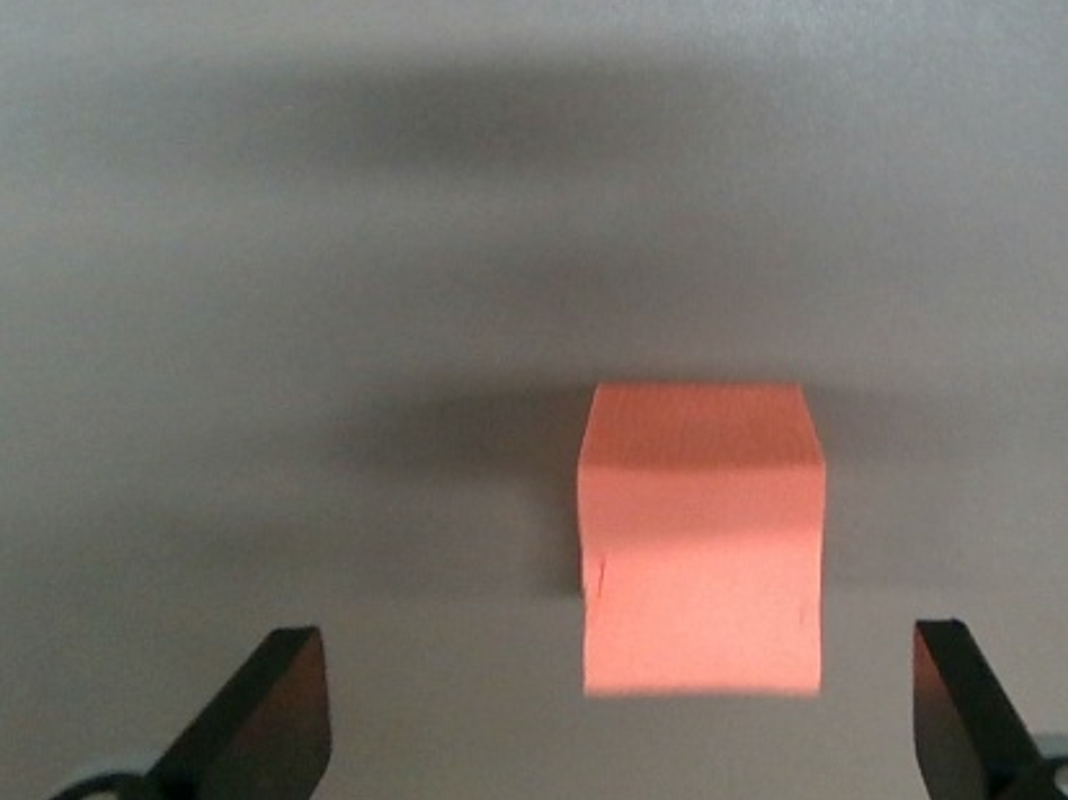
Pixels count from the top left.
Tell me the actual length of the orange block. Measure in m.
=> 0.082 m
how wide would u say the orange block is
Measure in m.
=> 0.056 m
Give me the depth of the orange block. Measure in m.
=> 0.234 m
